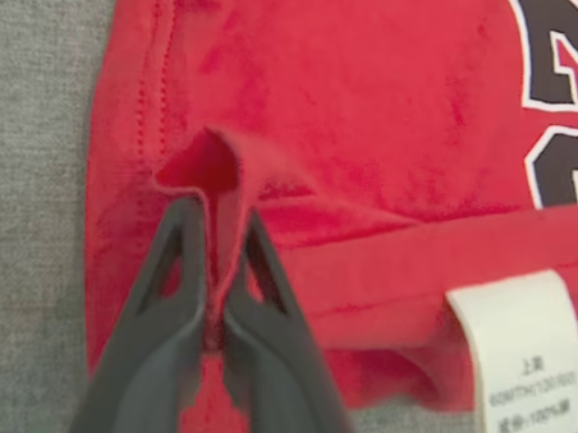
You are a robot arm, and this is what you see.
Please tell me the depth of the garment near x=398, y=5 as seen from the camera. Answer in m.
About 0.190 metres

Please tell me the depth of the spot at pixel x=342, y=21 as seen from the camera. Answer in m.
About 0.179 metres

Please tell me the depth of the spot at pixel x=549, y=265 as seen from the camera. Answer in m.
About 0.162 metres

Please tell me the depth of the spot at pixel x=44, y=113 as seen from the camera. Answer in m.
About 0.132 metres

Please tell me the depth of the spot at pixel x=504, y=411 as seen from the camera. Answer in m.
About 0.136 metres

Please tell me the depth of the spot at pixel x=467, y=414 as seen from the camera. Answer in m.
About 0.175 metres

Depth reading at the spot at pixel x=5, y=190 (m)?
About 0.126 metres

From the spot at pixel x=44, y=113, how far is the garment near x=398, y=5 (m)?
About 0.111 metres

